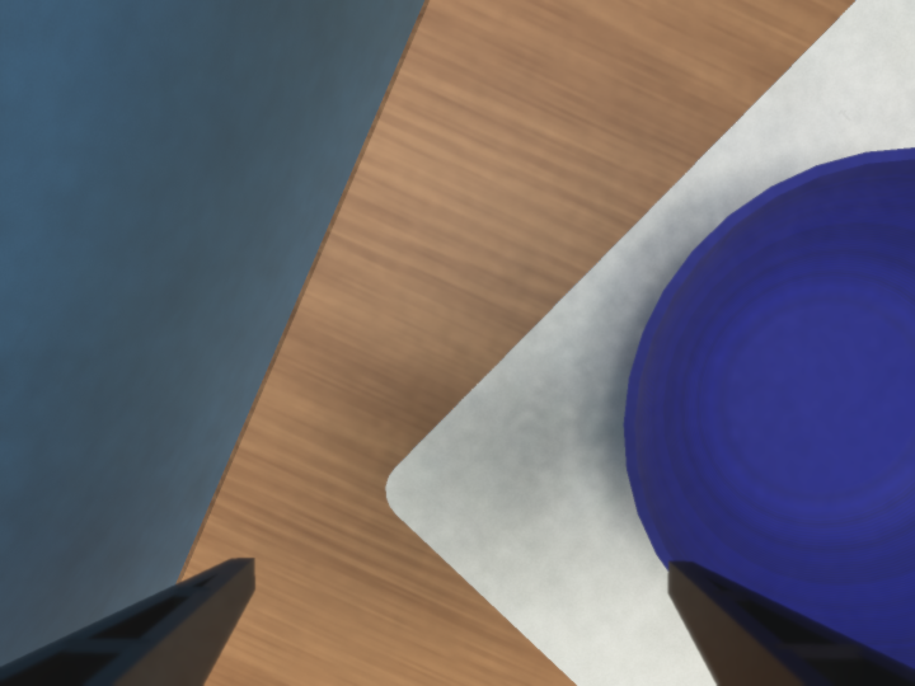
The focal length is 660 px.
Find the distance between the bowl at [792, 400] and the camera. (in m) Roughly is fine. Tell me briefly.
Roughly 0.21 m.
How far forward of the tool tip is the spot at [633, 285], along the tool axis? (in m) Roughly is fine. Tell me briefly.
Around 0.10 m forward.
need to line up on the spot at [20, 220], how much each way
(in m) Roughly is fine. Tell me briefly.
Move 0.16 m left and 0.08 m up to align with the spot at [20, 220].
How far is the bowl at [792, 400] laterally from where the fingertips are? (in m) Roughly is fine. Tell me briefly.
For the bowl at [792, 400]: 0.11 m right.
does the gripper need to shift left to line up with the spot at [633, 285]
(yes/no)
No.
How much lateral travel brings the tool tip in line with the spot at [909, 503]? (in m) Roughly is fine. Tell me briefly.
0.14 m right.
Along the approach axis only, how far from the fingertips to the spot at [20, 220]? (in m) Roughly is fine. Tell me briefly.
The spot at [20, 220] is 0.12 m ahead.
